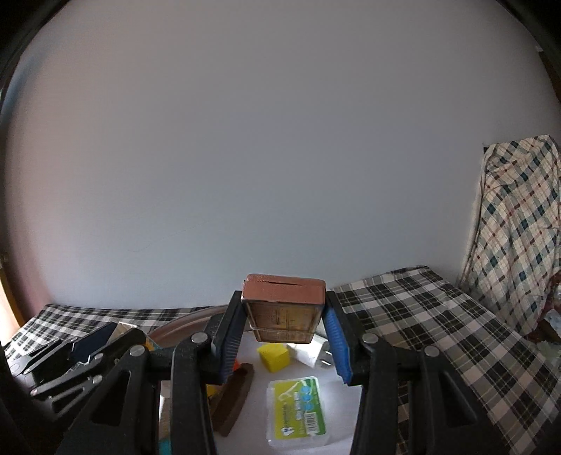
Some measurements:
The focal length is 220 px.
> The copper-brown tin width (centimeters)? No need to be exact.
4
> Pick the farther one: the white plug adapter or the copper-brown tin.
white plug adapter
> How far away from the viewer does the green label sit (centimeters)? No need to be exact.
15
